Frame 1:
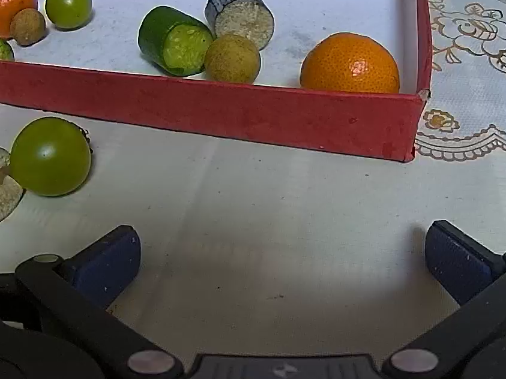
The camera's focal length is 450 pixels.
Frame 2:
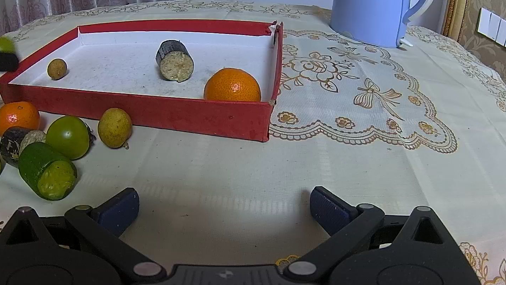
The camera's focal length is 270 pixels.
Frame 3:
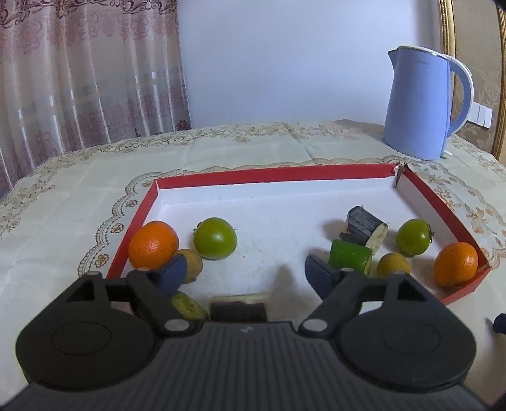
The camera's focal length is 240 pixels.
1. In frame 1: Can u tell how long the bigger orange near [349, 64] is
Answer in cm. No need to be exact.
around 4 centimeters
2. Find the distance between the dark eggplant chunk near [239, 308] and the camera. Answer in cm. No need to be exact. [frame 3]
around 12 centimeters
